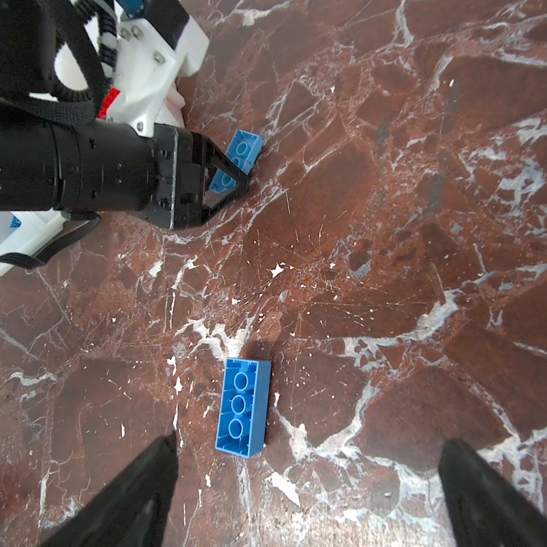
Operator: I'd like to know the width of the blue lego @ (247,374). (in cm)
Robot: Approx. 3.8 cm.
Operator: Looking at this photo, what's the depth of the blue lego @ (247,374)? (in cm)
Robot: Approx. 23.9 cm.
